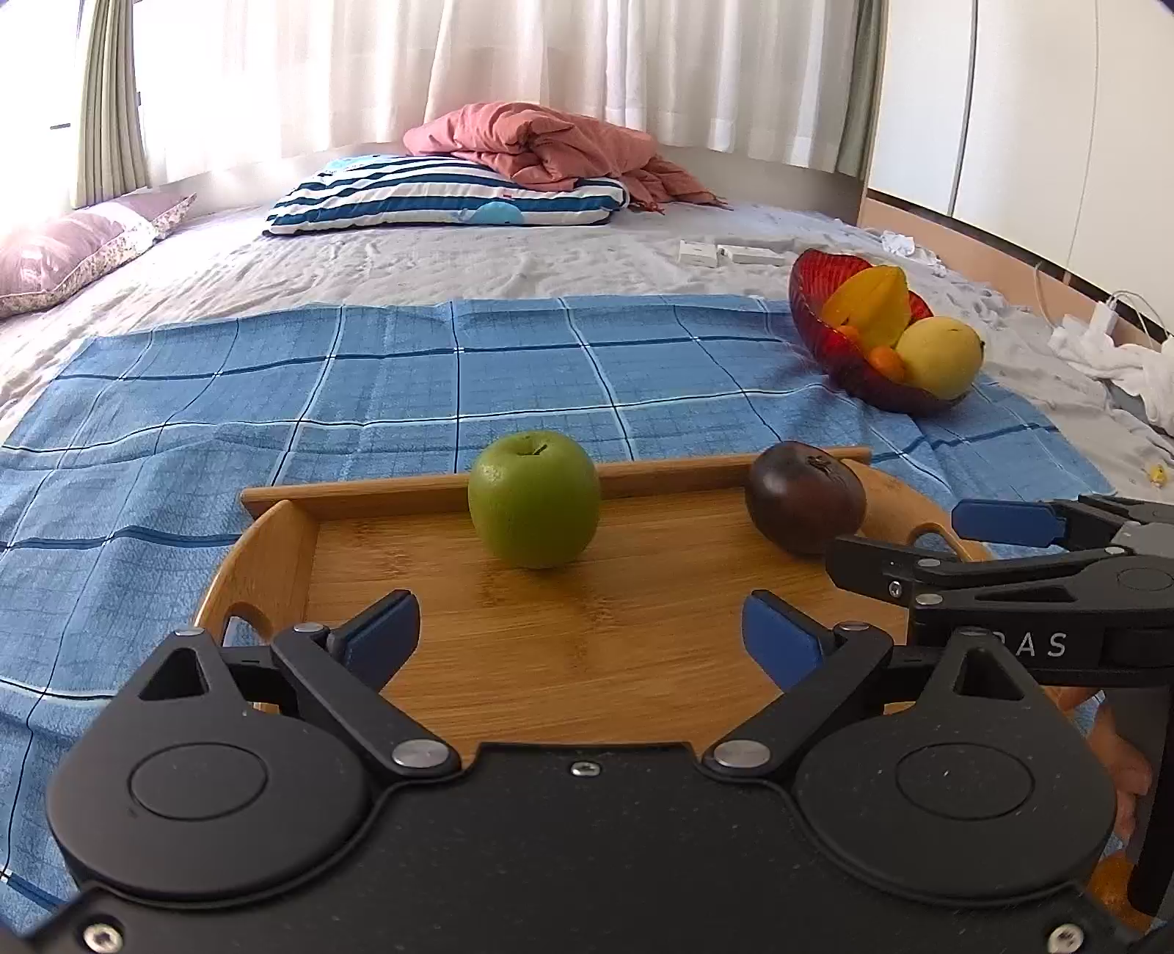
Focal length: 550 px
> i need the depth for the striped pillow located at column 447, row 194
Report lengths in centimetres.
89.4 centimetres
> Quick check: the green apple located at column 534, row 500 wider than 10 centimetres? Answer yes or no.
no
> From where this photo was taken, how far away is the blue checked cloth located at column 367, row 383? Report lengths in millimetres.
388 millimetres
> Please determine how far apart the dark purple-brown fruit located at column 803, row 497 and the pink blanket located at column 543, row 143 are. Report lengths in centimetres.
90.9 centimetres
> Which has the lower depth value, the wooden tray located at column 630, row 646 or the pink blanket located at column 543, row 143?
the wooden tray
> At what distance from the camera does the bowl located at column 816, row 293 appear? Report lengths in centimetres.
49.0 centimetres
